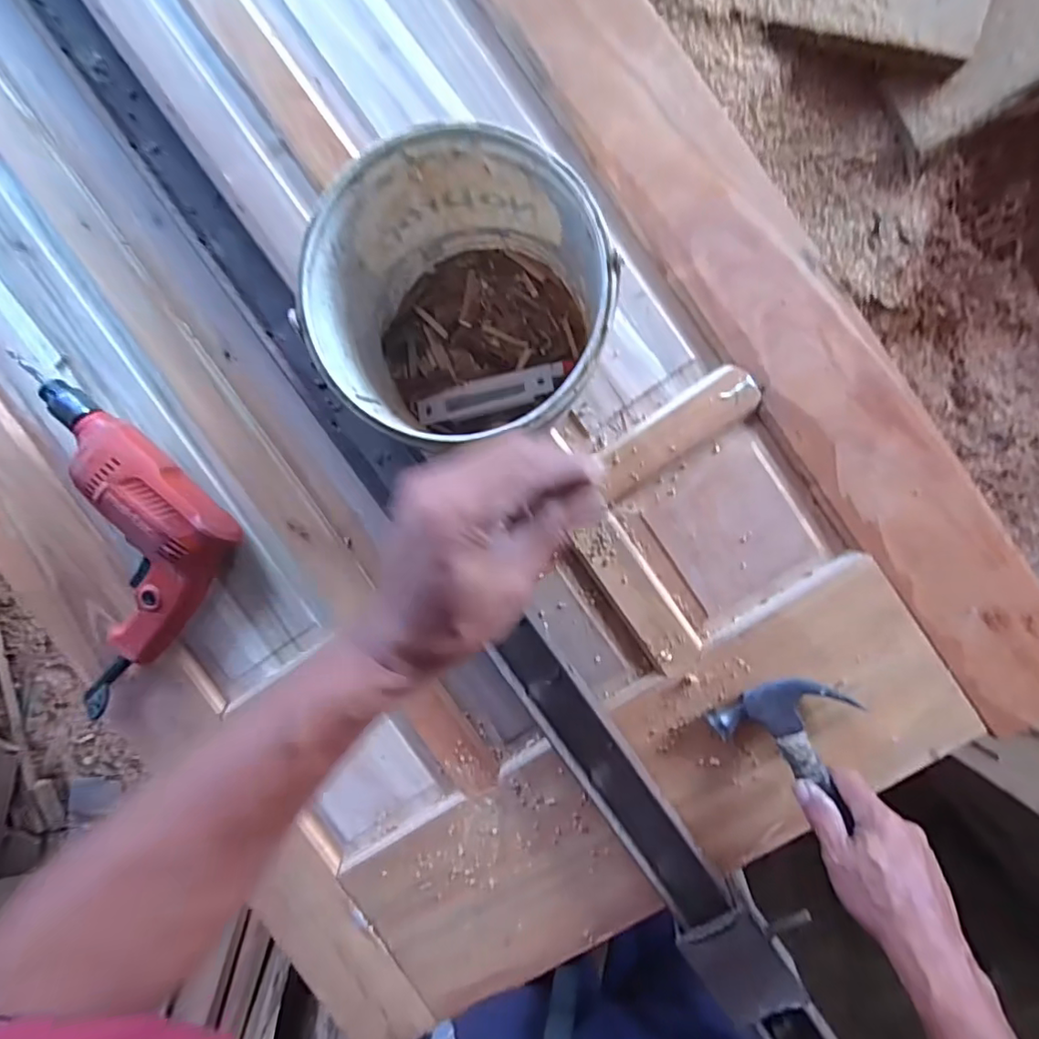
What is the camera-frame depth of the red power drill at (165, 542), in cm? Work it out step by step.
Opposite edges: (12, 350), (92, 720)
Physical span across the view: about 36.1 cm
Apparent span = sqrt((92 - 12)^2 + (720 - 350)^2) = 379 px
Focal length: about 560 px
Depth = focal length * physical span / apparent span = 560 * 36.1 / 379 = 53.3 cm
